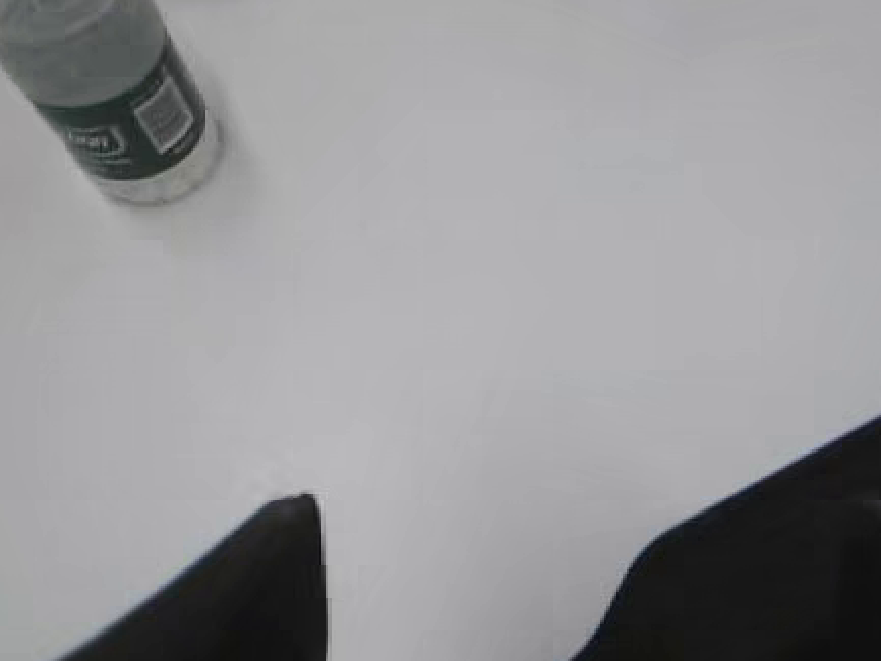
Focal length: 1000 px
Prompt: Across and up/down, how far is the bottle from where the TCP is pointing? Answer in millimeters.
Response: left: 168 / up: 44

